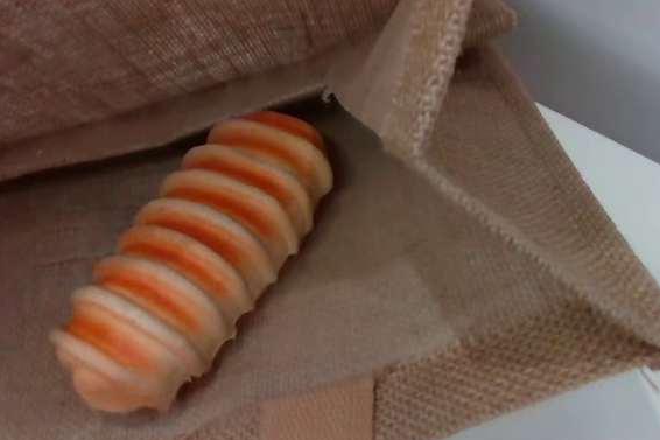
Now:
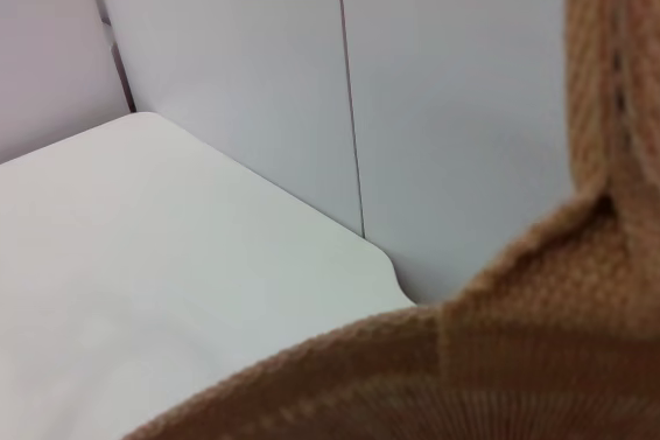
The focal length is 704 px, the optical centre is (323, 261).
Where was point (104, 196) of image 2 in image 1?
out of view
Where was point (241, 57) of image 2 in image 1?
out of view
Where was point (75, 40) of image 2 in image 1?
out of view
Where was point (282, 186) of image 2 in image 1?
out of view
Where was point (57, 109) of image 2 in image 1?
out of view
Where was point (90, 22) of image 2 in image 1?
out of view
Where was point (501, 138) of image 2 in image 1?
out of view
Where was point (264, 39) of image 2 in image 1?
out of view
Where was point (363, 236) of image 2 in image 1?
out of view
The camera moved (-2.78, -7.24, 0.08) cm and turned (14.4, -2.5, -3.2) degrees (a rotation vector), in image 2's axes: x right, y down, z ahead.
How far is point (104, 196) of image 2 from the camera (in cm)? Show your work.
Same point in image 1: out of view, so can't triangulate
Depth: about 62.0 cm
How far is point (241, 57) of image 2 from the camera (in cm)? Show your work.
Same point in image 1: out of view, so can't triangulate
Depth: about 53.8 cm
